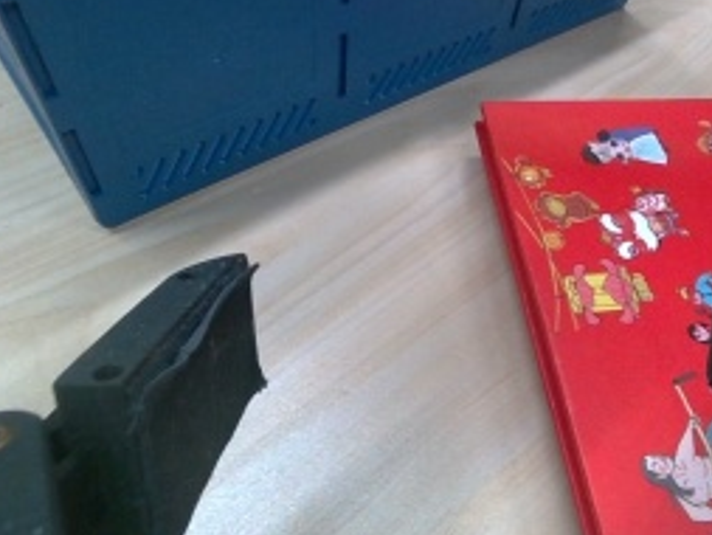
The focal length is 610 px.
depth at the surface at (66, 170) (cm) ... 19.1
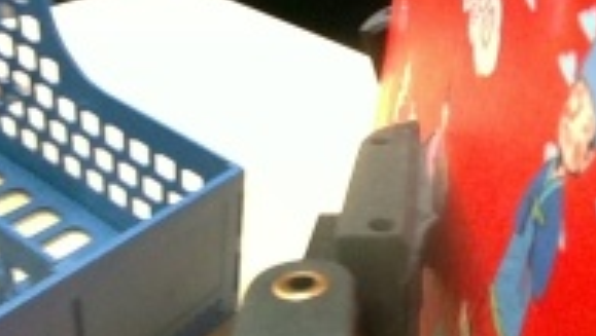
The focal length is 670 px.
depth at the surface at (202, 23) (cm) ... 61.9
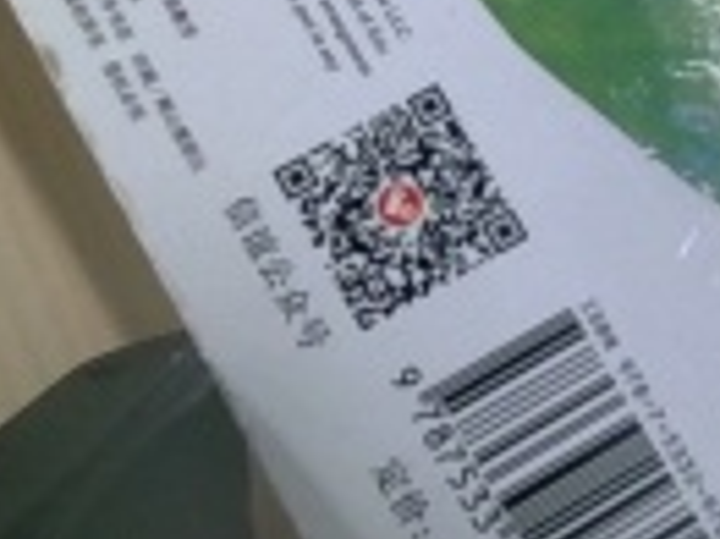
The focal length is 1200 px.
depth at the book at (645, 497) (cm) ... 8.8
